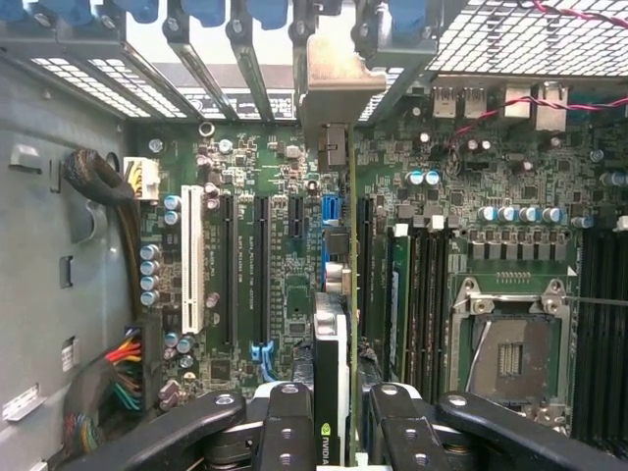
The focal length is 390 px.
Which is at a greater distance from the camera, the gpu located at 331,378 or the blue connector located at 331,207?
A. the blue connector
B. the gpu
A
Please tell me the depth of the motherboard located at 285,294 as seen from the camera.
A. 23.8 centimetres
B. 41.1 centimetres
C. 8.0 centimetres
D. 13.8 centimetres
A
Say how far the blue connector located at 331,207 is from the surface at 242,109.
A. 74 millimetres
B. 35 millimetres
A
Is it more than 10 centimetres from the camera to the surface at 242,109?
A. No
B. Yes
B
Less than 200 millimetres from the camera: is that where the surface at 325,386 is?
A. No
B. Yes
B
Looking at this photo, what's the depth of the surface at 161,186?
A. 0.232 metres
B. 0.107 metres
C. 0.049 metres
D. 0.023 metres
A
